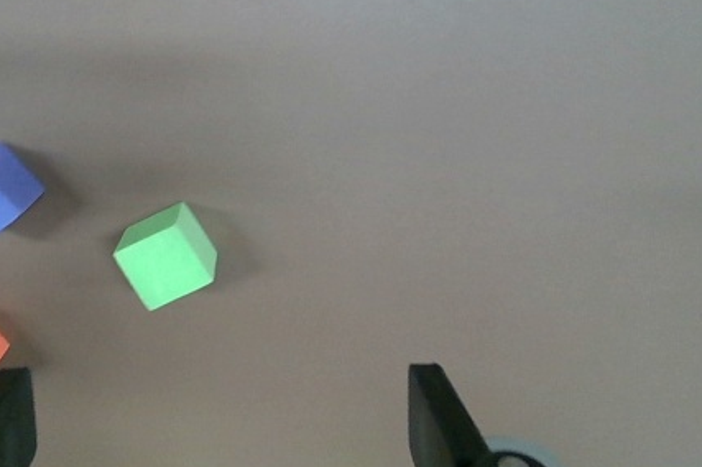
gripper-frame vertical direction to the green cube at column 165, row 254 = Down.
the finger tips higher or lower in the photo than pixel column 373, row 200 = Lower.
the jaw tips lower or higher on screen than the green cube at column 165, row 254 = Lower.
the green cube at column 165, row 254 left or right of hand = Left.
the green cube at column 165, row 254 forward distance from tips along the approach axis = 34.7 cm.
